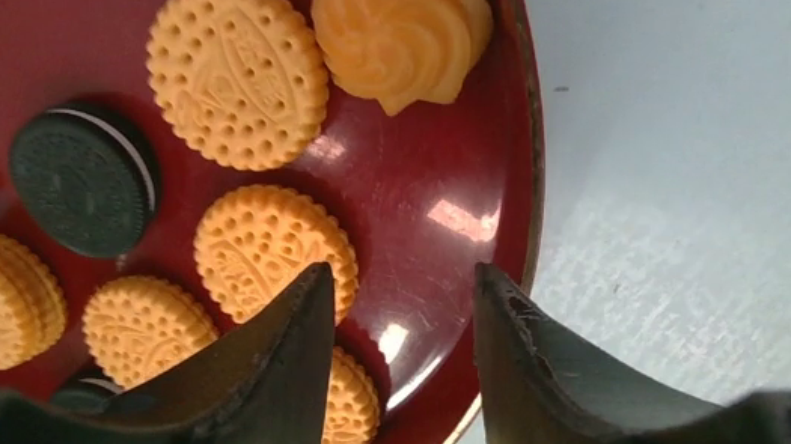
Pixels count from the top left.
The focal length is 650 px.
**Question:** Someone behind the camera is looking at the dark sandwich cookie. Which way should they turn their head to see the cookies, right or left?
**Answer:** right

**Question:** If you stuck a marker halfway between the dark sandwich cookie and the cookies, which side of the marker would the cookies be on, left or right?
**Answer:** right

